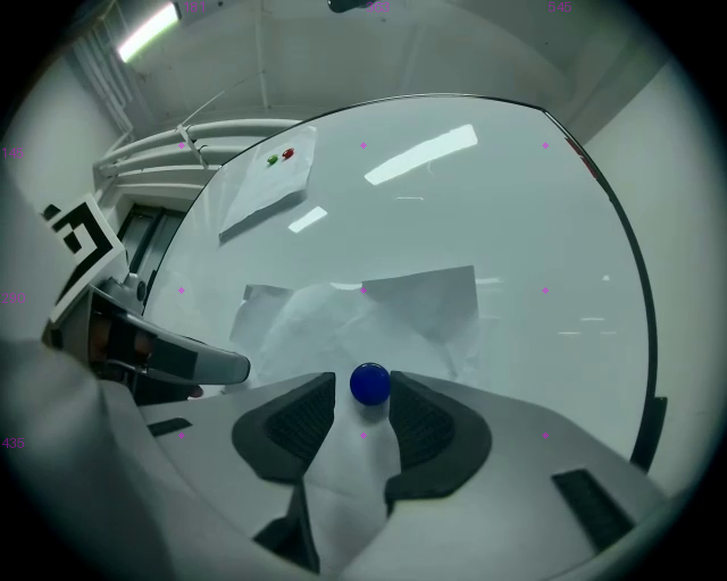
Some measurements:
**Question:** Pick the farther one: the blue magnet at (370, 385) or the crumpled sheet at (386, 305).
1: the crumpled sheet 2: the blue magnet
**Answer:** 1

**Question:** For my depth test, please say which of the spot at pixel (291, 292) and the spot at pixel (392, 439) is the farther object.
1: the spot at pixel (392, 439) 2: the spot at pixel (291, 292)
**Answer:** 2

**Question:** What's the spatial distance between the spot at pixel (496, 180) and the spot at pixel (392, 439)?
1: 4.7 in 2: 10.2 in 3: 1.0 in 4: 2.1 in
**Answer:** 2

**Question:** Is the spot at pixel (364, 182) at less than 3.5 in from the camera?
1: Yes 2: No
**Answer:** 2

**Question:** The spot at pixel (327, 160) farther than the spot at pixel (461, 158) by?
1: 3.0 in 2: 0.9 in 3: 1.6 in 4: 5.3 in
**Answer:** 1

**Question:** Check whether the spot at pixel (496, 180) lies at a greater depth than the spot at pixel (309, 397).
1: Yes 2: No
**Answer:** 1

